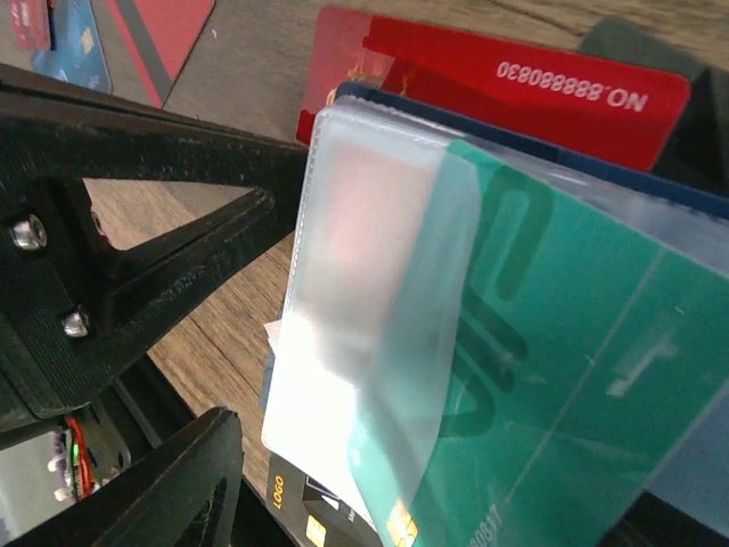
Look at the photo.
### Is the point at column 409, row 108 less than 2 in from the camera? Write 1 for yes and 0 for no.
0

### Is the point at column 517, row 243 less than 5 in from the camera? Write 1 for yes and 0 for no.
1

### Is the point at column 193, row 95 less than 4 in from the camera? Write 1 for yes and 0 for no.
0

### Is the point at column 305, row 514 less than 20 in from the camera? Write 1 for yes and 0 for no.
1

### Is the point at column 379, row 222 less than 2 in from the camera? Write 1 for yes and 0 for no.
0

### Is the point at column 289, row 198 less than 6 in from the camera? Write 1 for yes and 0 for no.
1

